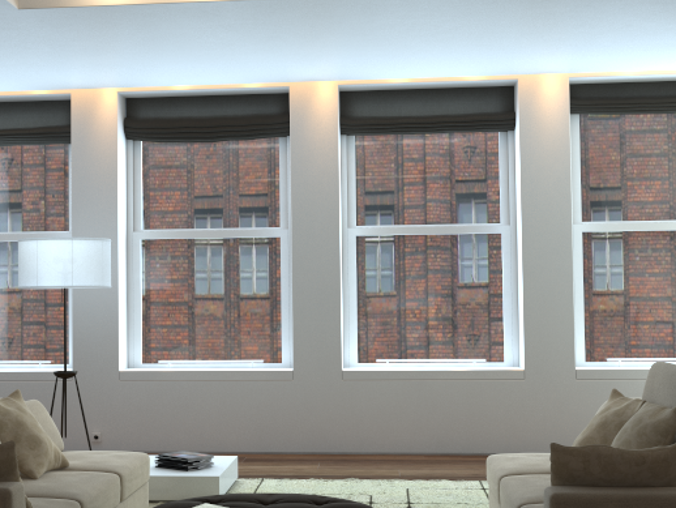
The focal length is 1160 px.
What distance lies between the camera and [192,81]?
30.1ft

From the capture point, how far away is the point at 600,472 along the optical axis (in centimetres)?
424

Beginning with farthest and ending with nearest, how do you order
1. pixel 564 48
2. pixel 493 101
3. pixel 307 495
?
pixel 493 101
pixel 564 48
pixel 307 495

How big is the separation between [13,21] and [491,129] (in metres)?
4.25

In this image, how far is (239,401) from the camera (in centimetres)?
943

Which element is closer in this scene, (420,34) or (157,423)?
(420,34)

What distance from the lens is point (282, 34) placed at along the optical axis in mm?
7575

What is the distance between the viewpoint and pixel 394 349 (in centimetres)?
973

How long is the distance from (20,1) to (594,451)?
4.33m

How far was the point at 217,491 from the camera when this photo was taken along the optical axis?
7.07 meters

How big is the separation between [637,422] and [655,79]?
5107 millimetres

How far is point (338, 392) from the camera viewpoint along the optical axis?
940 centimetres

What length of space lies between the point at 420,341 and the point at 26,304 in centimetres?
339

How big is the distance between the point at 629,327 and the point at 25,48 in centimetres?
527

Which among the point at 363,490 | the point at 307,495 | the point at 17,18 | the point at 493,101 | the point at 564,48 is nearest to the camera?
the point at 307,495

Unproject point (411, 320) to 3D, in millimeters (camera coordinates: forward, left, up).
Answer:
(9731, -608, -554)

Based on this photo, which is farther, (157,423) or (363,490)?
(157,423)

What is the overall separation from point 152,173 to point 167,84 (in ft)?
3.15

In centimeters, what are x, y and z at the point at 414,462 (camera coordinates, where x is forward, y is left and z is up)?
(891, -58, -159)

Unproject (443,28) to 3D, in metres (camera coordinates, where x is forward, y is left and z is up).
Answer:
(7.52, -0.67, 1.45)

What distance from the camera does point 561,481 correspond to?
4.30 meters

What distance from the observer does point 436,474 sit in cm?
834
